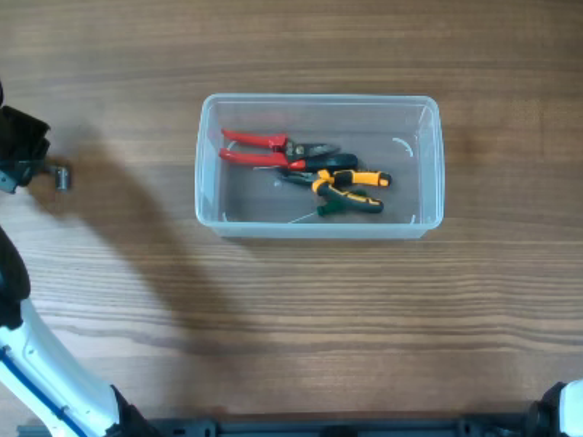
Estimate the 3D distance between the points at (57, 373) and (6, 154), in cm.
32.1
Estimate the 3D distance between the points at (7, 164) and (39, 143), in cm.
5.2
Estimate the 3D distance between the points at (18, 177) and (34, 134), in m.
0.06
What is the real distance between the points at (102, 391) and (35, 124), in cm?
37.5
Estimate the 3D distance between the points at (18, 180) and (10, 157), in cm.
4.5
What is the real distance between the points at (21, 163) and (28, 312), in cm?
33.9
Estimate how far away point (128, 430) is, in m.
0.69
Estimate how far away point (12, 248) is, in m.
0.55
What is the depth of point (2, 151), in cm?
78.5
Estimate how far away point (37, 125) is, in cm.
86.1
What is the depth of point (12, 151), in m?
0.81
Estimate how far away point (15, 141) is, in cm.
80.4
